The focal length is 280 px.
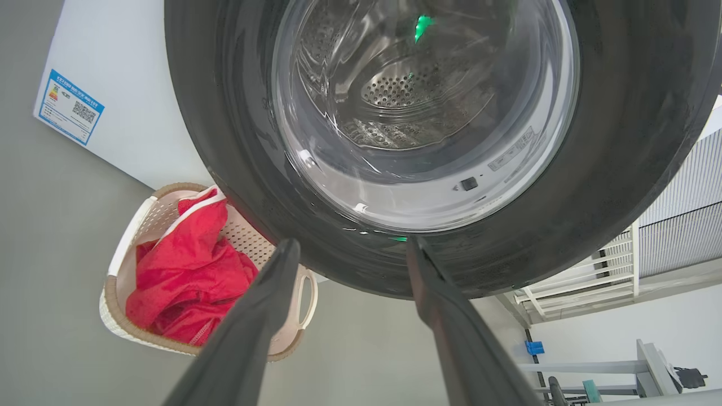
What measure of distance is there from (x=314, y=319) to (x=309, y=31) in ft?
1.867

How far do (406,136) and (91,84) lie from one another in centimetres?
38.6

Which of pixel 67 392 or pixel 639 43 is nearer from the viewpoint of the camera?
pixel 639 43

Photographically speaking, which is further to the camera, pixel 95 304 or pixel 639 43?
pixel 95 304

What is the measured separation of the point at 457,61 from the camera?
0.293 metres

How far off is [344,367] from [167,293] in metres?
0.451

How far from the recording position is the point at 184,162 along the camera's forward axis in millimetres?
396

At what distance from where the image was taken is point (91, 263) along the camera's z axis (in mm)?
359

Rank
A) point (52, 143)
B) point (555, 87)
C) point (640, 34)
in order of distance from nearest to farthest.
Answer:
point (640, 34), point (555, 87), point (52, 143)

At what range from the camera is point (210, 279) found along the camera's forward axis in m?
0.382

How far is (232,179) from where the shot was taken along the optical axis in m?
0.317

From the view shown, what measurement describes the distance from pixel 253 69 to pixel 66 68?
0.768 ft

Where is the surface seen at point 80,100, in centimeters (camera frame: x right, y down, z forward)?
(-35.0, -12.1, 32.6)

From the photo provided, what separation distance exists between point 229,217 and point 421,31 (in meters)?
0.391

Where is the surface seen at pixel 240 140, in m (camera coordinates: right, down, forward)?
(-0.133, -0.062, 0.304)

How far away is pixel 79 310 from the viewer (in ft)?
1.079

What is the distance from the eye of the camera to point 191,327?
1.160 feet

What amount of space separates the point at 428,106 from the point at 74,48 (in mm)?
398

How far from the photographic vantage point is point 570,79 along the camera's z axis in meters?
0.256

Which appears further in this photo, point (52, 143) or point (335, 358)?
point (335, 358)

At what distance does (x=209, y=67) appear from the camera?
0.255m

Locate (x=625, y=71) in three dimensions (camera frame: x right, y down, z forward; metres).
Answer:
(0.225, -0.106, 0.223)

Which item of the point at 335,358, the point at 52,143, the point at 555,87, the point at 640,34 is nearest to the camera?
the point at 640,34
